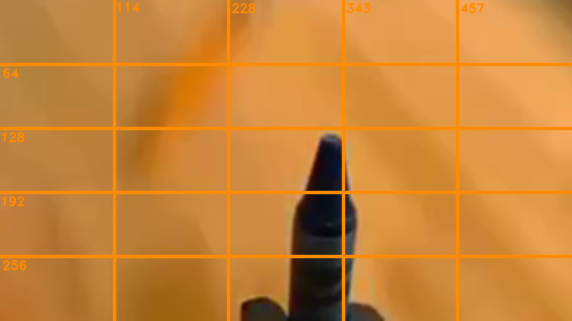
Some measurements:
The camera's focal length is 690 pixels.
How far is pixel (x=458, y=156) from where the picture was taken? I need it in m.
0.304
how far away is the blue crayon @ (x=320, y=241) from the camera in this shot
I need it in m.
0.088
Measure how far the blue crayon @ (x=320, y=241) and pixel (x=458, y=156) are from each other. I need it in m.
0.228
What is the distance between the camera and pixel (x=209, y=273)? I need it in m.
0.266
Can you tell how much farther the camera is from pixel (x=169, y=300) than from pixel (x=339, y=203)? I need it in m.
0.172
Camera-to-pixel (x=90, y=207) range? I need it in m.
0.275
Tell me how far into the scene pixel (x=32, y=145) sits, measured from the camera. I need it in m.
0.286
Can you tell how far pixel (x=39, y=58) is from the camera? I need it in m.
0.308
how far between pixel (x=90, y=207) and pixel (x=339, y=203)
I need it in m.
0.207
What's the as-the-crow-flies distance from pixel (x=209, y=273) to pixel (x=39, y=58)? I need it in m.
0.127
